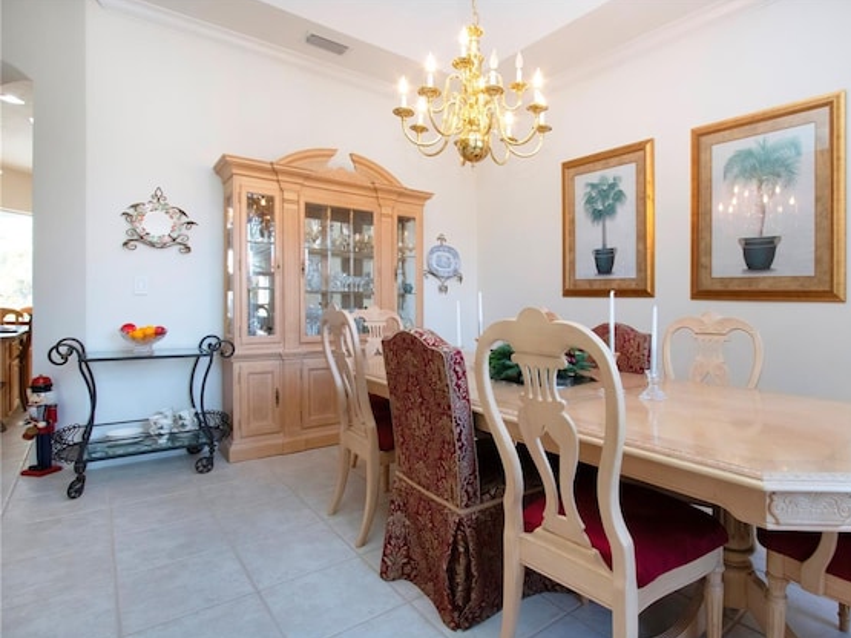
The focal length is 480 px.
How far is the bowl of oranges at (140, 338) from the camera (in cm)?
306.9
